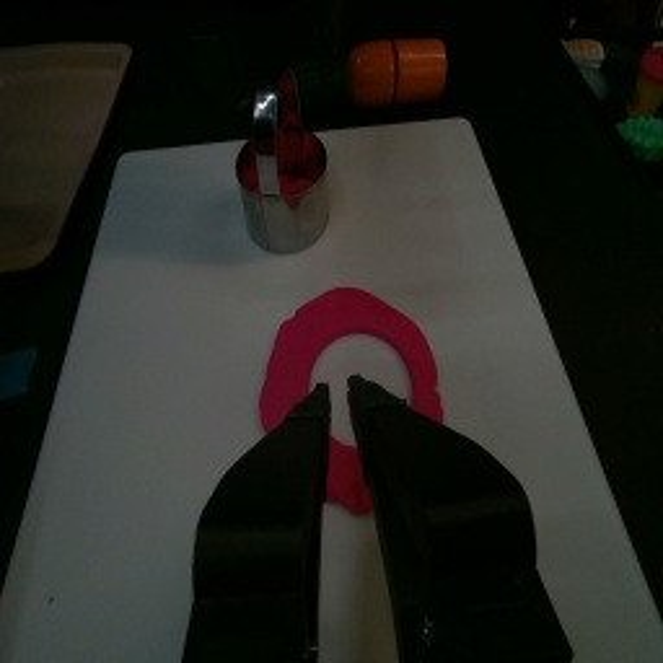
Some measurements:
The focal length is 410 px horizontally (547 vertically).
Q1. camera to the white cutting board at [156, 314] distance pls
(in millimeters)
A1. 232

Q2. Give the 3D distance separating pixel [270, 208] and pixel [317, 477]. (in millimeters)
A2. 158

